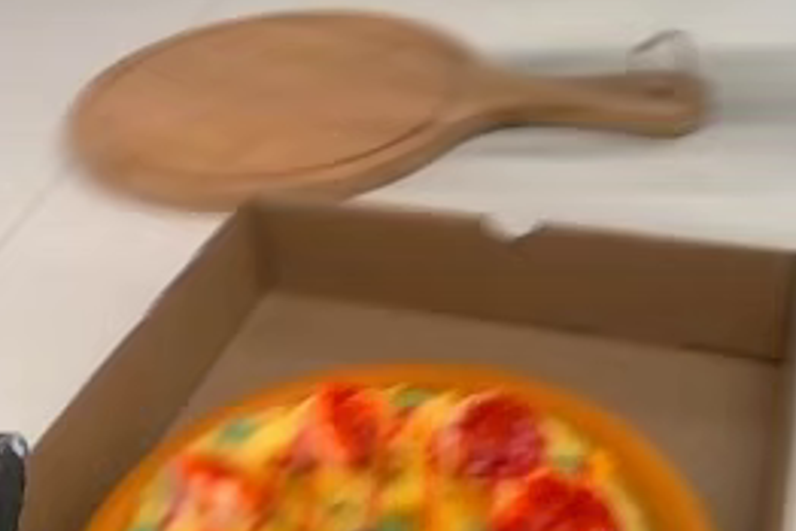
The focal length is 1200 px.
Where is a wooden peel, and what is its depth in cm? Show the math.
Position in the image: (229, 113)
Opposite edges: (70, 130), (587, 76)
Size in pixels = √((587 − 70)² + (130 − 76)²) = 520 px
True size ≈ 23.7 cm
Depth = focal length × true size / size in pixels = 1200 × 23.7 / 520 = 54.7 cm
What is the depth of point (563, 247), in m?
0.382
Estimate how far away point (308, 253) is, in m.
0.420
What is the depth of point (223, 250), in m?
0.411
